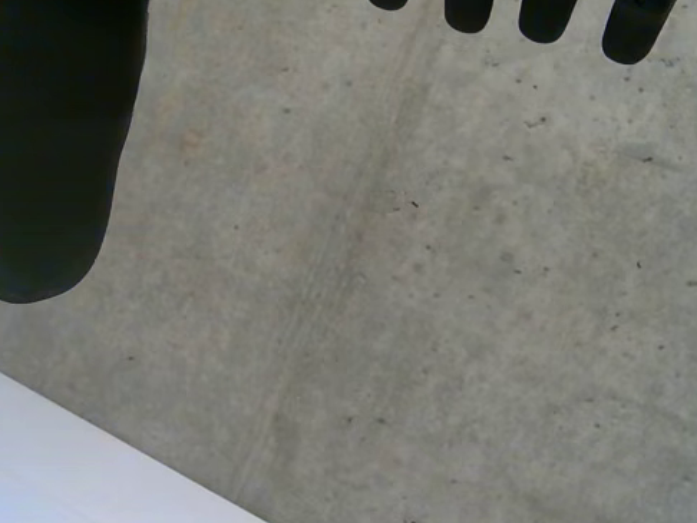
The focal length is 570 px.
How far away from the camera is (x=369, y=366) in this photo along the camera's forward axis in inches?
27.24

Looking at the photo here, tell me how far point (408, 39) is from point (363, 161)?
0.172m

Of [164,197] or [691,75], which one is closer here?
[691,75]

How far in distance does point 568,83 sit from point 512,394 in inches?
14.75

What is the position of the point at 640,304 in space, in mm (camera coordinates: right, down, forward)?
(324, 48, 619)

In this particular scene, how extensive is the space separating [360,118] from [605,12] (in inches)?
12.80

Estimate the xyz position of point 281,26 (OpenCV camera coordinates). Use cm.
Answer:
(-9.3, -32.8, 77.2)

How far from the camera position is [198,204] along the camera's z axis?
77.6 centimetres

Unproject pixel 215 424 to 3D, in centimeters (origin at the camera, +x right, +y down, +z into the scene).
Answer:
(-16.8, 20.8, 73.6)

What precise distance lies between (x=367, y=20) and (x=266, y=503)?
63.2 cm

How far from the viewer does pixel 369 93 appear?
72.9cm

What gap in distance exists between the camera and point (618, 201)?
635 mm

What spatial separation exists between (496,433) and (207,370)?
0.369m

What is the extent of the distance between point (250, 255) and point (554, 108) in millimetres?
424

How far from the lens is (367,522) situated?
67.3cm

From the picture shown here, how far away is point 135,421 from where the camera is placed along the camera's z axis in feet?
2.510

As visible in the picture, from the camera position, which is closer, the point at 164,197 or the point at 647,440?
the point at 647,440

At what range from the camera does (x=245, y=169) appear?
2.505 ft

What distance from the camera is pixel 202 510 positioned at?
0.670 m

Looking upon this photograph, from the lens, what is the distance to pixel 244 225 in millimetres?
754
